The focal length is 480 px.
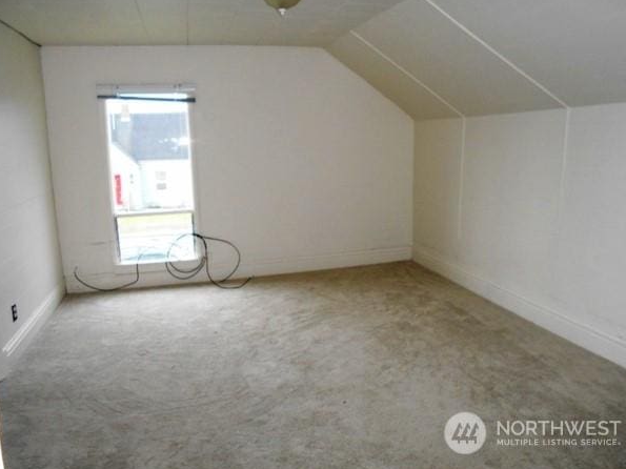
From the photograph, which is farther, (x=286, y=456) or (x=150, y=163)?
(x=150, y=163)

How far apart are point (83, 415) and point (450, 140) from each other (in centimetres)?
376

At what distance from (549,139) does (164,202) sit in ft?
11.4

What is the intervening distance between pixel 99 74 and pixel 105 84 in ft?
0.35

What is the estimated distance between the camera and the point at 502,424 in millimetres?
2367

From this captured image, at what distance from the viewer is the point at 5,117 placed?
3330 mm

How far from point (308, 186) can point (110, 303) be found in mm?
2225

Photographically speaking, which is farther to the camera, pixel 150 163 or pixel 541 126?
pixel 150 163

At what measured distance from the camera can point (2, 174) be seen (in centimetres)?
321

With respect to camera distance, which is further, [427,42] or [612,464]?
[427,42]

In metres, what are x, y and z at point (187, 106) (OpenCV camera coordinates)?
(-1.21, -1.24, 4.59)

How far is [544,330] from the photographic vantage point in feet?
11.3

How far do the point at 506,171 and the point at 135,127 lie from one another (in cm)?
338

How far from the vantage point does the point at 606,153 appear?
2.93 m

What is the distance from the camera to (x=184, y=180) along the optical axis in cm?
475

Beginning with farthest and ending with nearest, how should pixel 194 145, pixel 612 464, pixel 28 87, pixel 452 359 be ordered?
pixel 194 145
pixel 28 87
pixel 452 359
pixel 612 464

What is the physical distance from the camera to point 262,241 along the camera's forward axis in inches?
196

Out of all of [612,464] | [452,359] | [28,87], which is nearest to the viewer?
[612,464]

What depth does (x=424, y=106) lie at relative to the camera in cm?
464

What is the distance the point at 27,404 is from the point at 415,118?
4.27m

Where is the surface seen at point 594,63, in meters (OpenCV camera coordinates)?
(1.53, -0.93, 2.56)

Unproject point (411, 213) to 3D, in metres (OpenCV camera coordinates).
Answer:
(1.13, -0.24, 5.43)

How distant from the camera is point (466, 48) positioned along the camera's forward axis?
319 centimetres
